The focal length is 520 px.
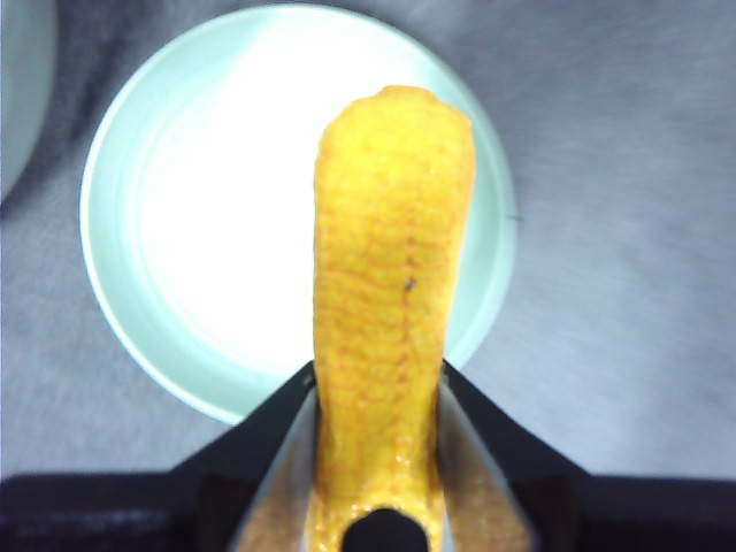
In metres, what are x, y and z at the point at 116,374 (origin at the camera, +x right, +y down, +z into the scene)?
(-0.137, 0.053, 0.275)

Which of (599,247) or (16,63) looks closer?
(16,63)

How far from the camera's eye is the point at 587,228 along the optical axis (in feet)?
0.936

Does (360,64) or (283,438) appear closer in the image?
(283,438)

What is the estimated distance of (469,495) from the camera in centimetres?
10.2

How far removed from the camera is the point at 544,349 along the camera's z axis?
297 mm

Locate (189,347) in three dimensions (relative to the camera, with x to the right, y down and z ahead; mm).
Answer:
(-96, 38, 266)

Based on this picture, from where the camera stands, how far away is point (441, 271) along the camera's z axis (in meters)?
0.110

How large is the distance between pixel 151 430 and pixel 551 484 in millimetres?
249

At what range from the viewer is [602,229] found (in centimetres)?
28.6

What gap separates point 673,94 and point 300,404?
0.885 feet

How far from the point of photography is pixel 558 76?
26.9cm

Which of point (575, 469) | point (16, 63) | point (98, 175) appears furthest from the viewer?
point (98, 175)

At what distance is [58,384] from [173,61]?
0.176 metres

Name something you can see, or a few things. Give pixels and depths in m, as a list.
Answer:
- corn [391,277]: 0.107 m
- plate [151,229]: 0.254 m

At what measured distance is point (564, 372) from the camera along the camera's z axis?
0.300m

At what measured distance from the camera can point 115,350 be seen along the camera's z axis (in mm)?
272

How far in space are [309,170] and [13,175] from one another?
127 millimetres
